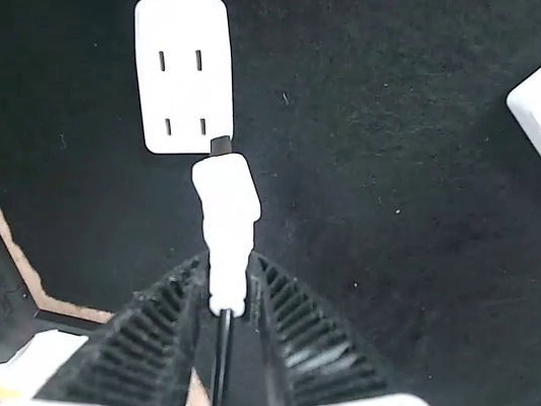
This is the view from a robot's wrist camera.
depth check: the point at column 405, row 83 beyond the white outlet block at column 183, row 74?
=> Yes.
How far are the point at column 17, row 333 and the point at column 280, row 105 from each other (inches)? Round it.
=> 6
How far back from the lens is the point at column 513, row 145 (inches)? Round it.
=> 7
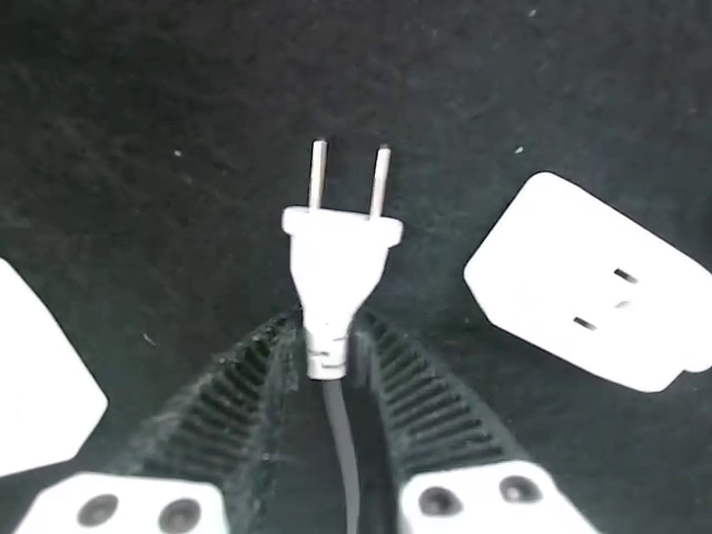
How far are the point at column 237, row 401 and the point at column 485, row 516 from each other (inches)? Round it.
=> 2
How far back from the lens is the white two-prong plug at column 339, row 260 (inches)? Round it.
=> 4
